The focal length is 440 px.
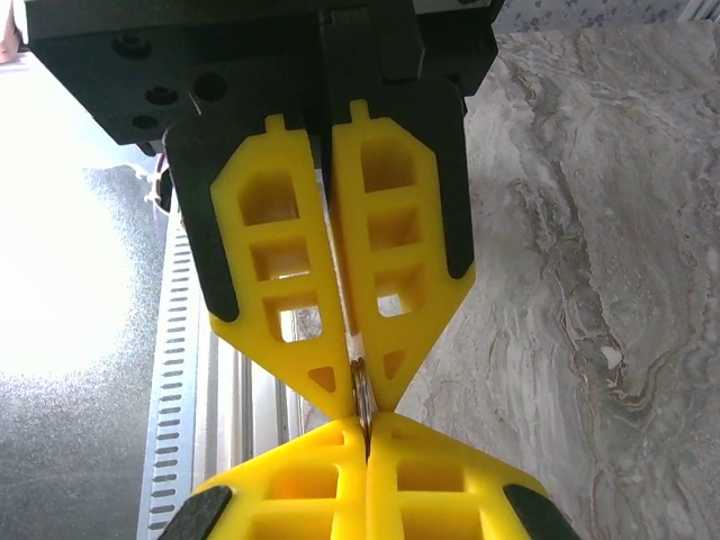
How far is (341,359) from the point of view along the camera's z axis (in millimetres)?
91

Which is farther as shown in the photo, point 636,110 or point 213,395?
point 636,110

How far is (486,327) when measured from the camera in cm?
42.2

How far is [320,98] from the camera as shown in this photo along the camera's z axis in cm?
9.7

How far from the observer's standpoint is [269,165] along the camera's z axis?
0.084 metres

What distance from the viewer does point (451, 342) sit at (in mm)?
414

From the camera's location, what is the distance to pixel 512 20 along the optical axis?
717 mm

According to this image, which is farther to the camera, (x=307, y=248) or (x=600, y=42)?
(x=600, y=42)

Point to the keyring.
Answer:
[360, 386]

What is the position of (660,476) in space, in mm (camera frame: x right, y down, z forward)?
(245, 168, 355)

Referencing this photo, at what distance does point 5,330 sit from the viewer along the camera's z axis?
1.361 feet

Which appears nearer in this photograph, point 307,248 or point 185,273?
point 307,248

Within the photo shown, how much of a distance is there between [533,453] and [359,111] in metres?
0.363

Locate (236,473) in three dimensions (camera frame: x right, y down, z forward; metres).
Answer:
(-0.019, 0.032, 0.068)

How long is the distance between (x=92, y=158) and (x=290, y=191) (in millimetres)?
554

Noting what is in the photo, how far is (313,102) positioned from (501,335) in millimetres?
362

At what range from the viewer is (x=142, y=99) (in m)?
0.095

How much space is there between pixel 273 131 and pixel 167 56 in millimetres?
26
